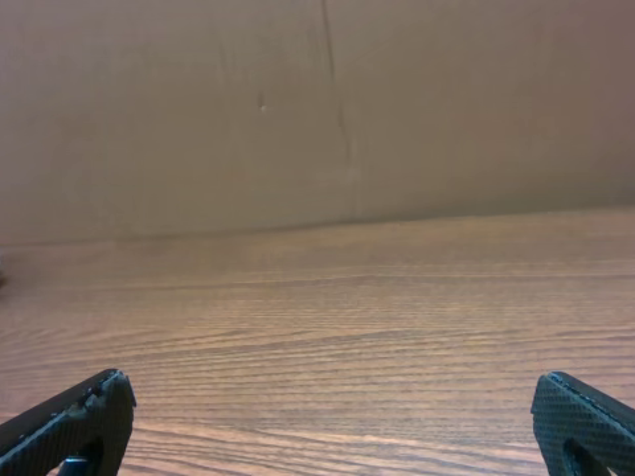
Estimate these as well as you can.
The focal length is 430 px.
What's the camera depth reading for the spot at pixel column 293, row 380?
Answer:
roughly 373 millimeters
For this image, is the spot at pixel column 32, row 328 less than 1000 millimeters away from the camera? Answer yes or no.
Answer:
yes
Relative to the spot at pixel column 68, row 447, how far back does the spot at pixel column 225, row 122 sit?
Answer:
roughly 522 millimeters
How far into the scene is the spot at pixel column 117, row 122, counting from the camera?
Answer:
roughly 628 millimeters
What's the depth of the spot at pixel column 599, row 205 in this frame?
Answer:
roughly 576 millimeters
